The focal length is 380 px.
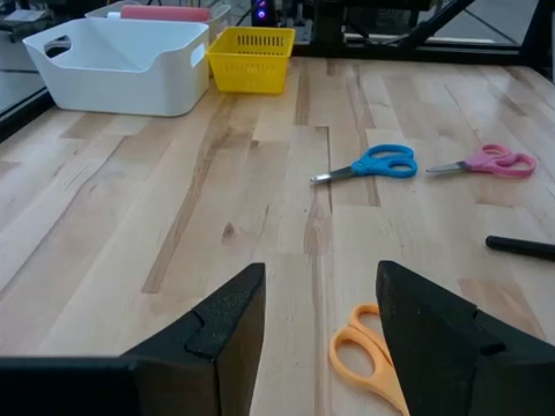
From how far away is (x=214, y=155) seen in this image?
1.328 ft

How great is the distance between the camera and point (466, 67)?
0.648m

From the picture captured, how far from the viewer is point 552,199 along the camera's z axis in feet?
1.126

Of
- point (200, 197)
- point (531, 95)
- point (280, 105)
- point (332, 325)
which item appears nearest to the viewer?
point (332, 325)

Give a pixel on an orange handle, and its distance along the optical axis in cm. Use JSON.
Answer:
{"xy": [361, 354], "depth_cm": 22.1}

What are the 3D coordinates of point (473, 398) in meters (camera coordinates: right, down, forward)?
(0.032, 0.031, 0.060)

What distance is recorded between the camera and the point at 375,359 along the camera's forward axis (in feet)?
0.697

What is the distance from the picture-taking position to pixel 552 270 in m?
0.272

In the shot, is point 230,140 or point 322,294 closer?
point 322,294

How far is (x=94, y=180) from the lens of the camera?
0.366m

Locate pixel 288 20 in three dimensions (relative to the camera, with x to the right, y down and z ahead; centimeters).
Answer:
(2.1, -34.5, 68.9)

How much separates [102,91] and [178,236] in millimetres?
265

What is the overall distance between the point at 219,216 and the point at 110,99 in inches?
10.09

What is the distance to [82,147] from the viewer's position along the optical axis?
16.39 inches

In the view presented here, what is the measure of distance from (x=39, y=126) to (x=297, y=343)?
0.416 m

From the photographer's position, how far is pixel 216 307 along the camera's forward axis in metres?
0.076

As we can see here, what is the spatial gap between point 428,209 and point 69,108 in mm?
449

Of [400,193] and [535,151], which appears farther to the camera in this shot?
[535,151]
